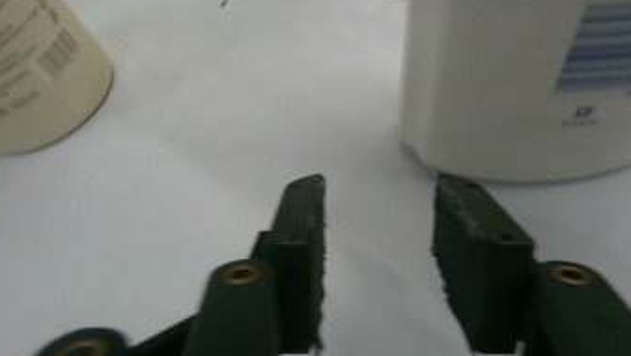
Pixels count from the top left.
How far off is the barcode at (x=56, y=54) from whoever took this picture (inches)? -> The camera is separated from the barcode at (x=56, y=54) by 7.5 in.
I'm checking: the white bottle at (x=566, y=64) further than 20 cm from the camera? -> No
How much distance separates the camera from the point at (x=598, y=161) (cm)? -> The depth of the point at (x=598, y=161) is 13.5 cm.
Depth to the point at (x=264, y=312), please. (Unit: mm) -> The point at (x=264, y=312) has a depth from the camera of 61 mm.
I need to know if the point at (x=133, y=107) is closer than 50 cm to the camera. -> Yes
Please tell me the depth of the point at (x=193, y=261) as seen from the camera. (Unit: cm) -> The range from the camera to the point at (x=193, y=261) is 16.1 cm.
